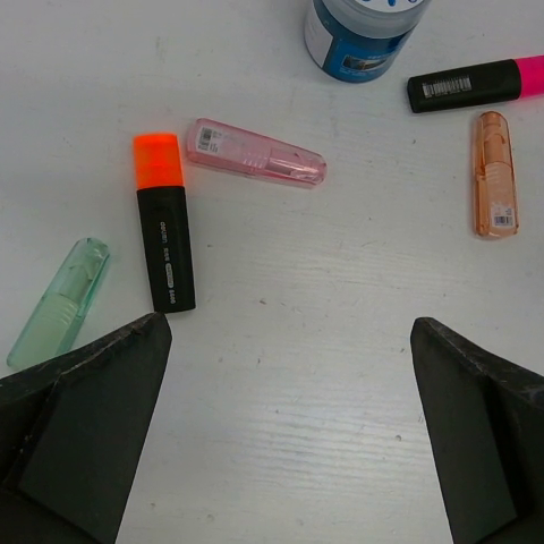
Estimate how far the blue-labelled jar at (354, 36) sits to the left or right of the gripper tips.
3.2 cm to the right
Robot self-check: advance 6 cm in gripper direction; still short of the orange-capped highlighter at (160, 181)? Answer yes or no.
yes
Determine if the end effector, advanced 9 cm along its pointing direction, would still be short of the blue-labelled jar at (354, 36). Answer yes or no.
yes
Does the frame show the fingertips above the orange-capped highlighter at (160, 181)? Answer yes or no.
no
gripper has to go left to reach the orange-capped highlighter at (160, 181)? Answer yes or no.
yes
